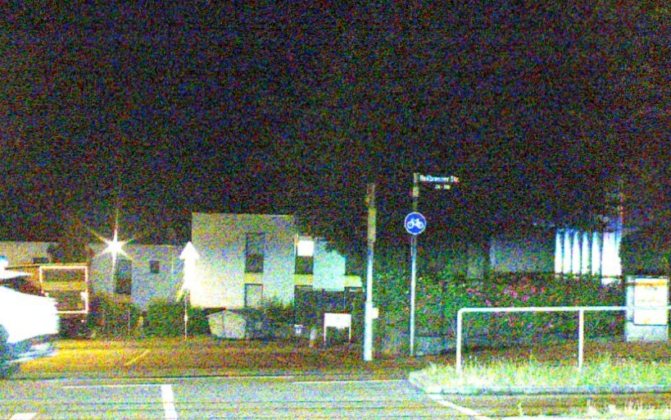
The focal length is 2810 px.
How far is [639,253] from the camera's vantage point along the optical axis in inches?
2495

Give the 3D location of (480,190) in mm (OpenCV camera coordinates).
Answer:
(3008, -396, 58213)

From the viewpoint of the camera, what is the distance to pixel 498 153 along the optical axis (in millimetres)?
58121

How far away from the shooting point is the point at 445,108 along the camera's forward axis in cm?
5835

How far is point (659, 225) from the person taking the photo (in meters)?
63.3

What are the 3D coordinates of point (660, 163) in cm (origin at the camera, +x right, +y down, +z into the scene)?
(733, -103, 6338)

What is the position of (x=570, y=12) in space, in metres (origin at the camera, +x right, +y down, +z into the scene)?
(4.95, -4.12, 59.30)

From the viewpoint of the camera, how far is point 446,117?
58.3m

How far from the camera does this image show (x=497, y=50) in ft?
193

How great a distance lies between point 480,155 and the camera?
58326 mm

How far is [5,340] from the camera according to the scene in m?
40.0

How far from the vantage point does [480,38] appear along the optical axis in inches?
2314
